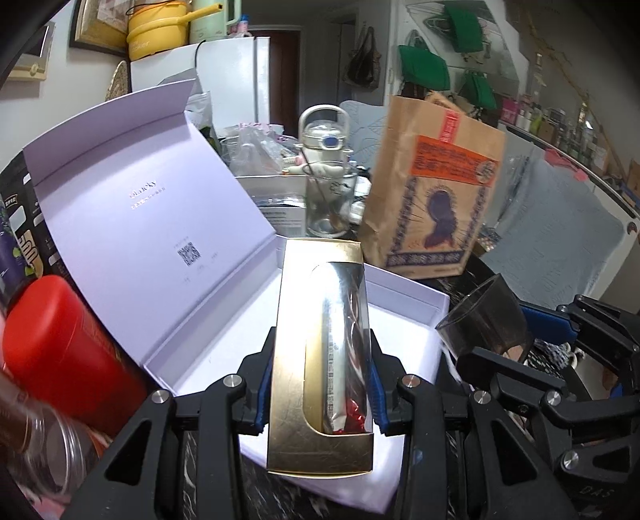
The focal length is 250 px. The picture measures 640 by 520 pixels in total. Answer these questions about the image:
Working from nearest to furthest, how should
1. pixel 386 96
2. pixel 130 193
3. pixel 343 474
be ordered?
pixel 343 474, pixel 130 193, pixel 386 96

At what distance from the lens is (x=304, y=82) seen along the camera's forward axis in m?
2.79

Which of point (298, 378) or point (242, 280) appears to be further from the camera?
point (242, 280)

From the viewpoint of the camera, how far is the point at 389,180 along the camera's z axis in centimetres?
26.2

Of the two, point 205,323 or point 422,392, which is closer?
point 422,392

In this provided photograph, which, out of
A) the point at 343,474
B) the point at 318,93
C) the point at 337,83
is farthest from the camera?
the point at 318,93

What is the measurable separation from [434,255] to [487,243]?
135.2cm

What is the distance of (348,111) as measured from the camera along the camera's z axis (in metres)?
0.72

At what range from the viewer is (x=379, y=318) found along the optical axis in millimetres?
284

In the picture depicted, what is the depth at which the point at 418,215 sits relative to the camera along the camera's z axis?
10.50 inches

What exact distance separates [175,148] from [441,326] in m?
0.31

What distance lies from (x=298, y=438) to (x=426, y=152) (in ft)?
0.84

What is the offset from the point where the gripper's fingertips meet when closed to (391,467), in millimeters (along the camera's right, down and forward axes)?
(64, 137, 26)

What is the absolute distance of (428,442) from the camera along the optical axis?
49mm

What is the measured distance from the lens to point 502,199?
4.049 feet

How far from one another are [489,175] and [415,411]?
30.3 centimetres

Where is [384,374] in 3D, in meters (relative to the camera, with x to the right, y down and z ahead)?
(0.024, 0.038, 0.083)

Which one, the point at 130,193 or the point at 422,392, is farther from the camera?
the point at 130,193

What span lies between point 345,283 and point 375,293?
195 millimetres

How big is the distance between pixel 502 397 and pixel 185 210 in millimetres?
291

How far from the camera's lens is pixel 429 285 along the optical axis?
1.089ft

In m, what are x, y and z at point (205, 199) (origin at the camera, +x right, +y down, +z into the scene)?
(-0.128, -0.081, 0.248)

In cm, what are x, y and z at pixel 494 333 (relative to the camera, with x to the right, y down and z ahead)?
(8.1, 2.9, 9.0)

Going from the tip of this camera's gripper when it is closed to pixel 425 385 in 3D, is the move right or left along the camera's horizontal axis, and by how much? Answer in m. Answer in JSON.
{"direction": "right", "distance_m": 0.037}

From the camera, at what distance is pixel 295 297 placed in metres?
0.10

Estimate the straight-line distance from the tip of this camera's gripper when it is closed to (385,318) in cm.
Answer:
17.4

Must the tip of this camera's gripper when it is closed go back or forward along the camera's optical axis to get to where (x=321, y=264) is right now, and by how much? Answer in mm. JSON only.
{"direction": "back", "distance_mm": 23}
